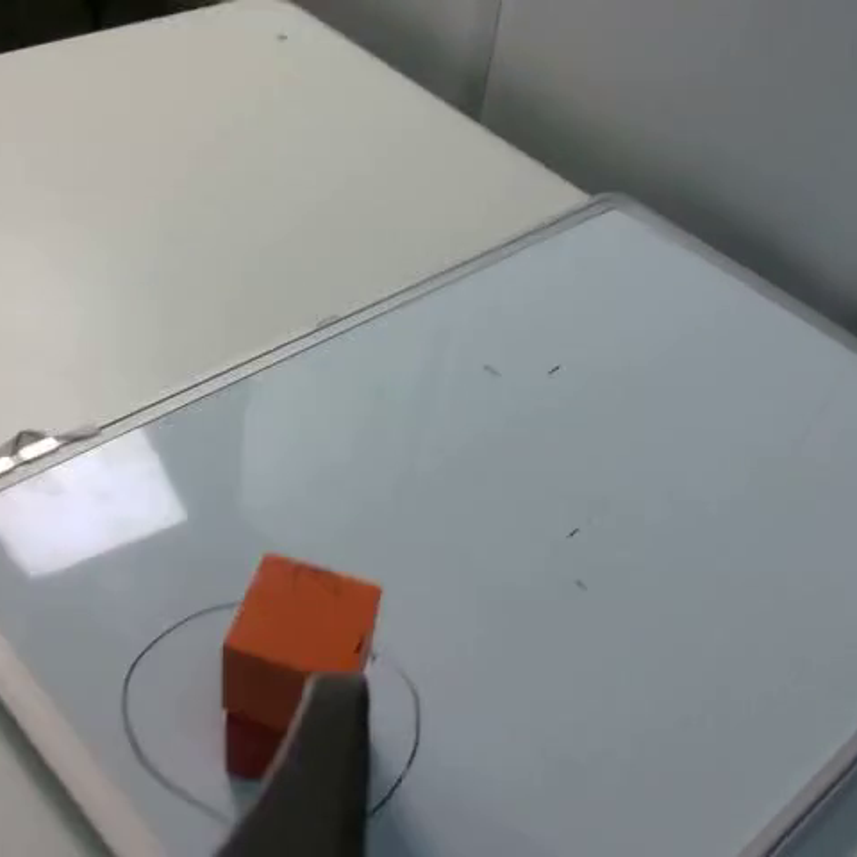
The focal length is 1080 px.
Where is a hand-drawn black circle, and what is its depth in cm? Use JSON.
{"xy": [141, 754], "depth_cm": 47.2}
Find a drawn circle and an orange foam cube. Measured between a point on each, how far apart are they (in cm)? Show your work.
Drawn circle: pixel (174, 722), depth ≈ 48.5 cm
Orange foam cube: pixel (304, 620), depth ≈ 40.8 cm
Gap across the image ≈ 8.2 cm
Depth gap = 48.5 − 40.8 = 7.7 cm
Distance = √(gap across the image² + depth gap²) = √(8.2² + 7.7²) = 11.2 cm
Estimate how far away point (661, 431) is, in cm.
65.7
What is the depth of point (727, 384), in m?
0.696
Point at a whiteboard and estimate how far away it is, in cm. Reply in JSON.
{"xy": [609, 474], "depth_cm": 62.5}
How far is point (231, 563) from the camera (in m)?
0.550
